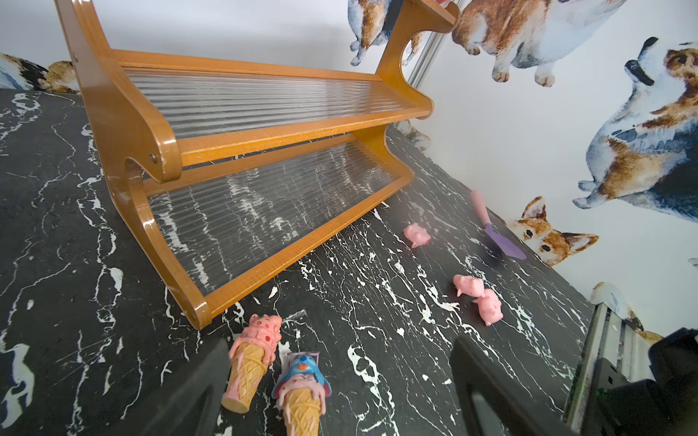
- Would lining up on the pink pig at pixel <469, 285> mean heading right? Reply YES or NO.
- YES
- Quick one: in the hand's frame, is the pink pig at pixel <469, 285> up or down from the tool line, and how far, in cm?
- down by 18.1 cm
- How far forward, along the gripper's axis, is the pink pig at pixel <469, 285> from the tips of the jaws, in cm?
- 23.3 cm
